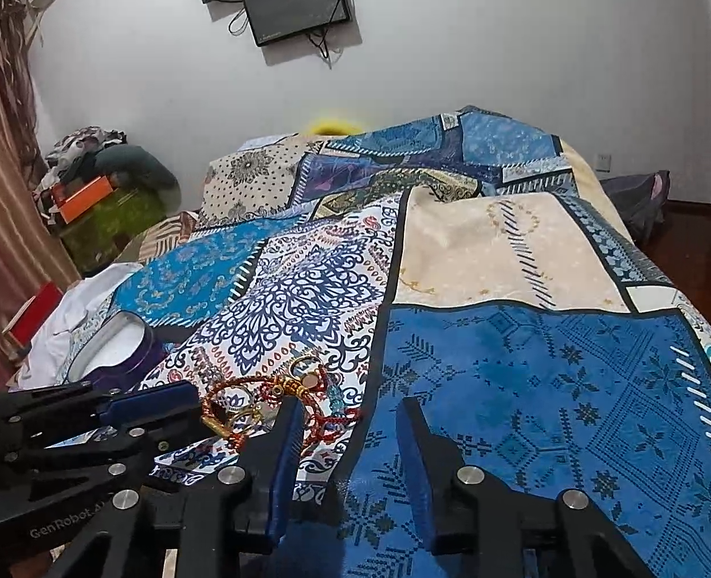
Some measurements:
Question: Estimate depth: pixel [125, 395]. [centimeters] Digits only.
Answer: 15.4

Question: What's the camera depth reading for pixel [622, 358], in centimeters? Digits only.
Answer: 15.0

Question: Tell me if pixel [532, 149] is nearer to the camera than 100 centimeters.
Answer: Yes.

Question: Give the depth of pixel [209, 555] relative to the camera. [centimeters] Digits only.
Answer: 4.6

Question: In the actual world, pixel [201, 370] is how far from pixel [68, 274], in centimeters? Digits only.
Answer: 191.4

Question: Pixel [201, 370]: more than 30 centimeters from the lens or not?
Answer: No.

Question: Is pixel [228, 511] nearer to the point the photo was taken from than pixel [68, 274]?
Answer: Yes.

